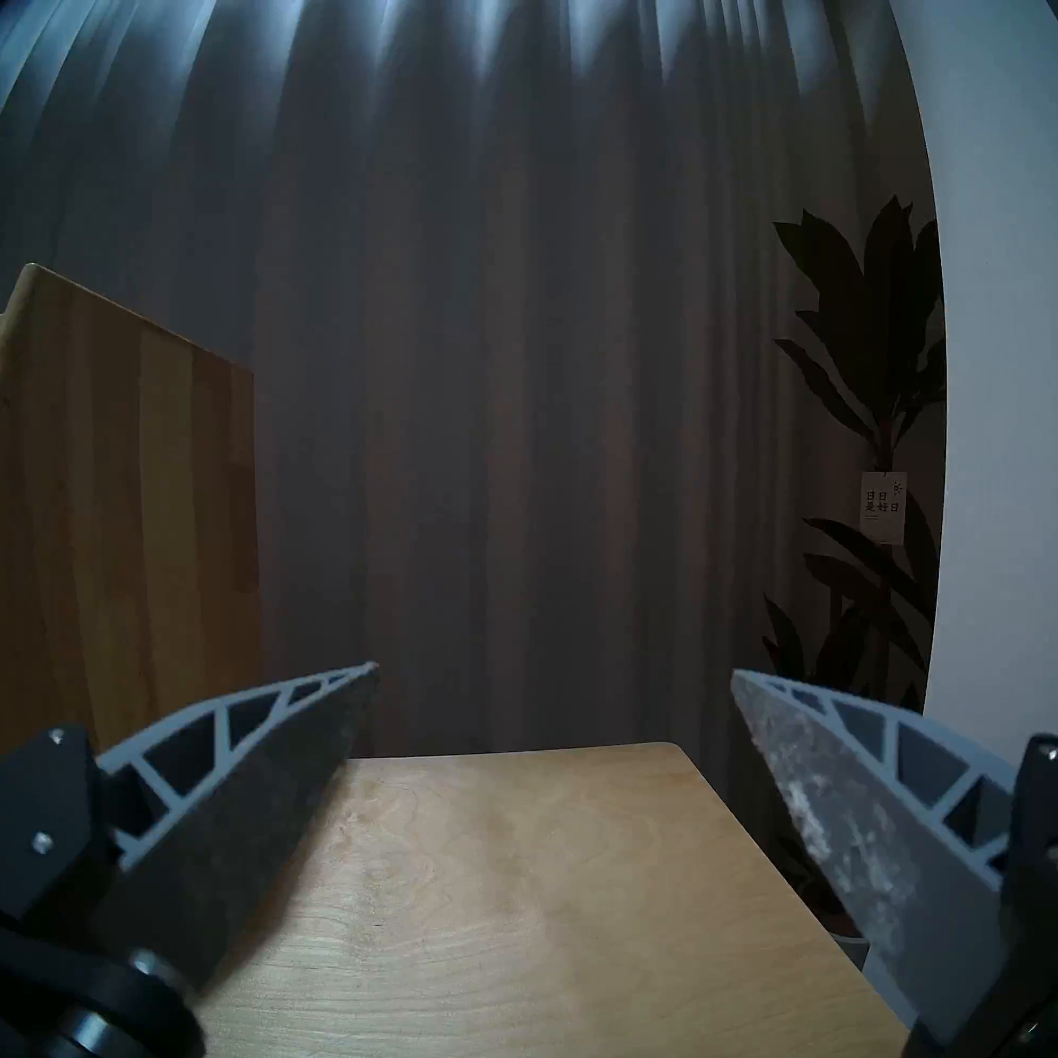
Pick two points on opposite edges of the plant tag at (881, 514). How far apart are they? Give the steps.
Physical size ≈ 12.2 cm
Edge pixels: (880, 543), (884, 473)
Size in pixels = √((884 - 880)² + (543 - 473)²) = 70 px
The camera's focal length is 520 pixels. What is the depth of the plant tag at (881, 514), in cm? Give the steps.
Depth = focal length · physical size / size in pixels = 520 · 12.2 / 70 = 90.6 cm
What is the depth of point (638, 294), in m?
1.051
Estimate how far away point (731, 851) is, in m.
0.381
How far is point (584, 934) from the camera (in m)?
0.303
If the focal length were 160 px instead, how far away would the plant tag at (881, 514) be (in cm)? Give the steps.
Depth = focal length · physical size / size in pixels = 160 · 12.2 / 70 = 27.9 cm
